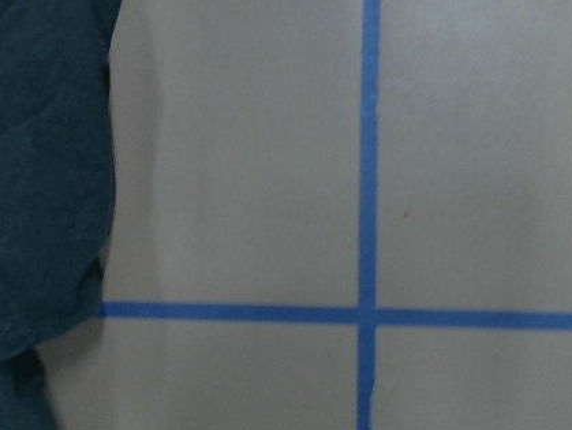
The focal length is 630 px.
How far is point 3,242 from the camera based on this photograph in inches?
14.46

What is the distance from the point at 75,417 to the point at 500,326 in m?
0.243

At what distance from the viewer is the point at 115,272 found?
1.213 ft

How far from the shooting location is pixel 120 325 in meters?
0.365

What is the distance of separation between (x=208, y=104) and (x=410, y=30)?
12.3cm

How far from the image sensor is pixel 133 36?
1.269ft

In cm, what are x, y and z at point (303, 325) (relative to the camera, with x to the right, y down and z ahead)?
(1.0, 6.1, 34.7)

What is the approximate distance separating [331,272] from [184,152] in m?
0.111

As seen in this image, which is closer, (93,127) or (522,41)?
(522,41)

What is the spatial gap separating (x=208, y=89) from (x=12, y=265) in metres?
0.150

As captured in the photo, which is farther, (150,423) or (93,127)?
(93,127)

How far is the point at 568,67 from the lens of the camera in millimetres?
343

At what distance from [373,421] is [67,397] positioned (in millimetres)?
176

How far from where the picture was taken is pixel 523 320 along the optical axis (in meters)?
0.330

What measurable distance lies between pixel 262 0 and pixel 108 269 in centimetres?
18.2

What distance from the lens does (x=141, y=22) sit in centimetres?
38.7

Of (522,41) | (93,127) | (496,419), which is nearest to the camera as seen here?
(496,419)

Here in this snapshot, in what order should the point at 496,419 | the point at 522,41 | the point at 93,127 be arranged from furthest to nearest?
the point at 93,127 → the point at 522,41 → the point at 496,419

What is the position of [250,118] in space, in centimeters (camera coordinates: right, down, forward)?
(-2.0, -5.6, 36.7)

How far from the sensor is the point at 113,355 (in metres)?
0.363

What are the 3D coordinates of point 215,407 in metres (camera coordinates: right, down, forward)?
(-0.039, 0.107, 0.349)

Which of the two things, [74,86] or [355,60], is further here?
[74,86]

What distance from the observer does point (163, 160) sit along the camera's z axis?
373 millimetres
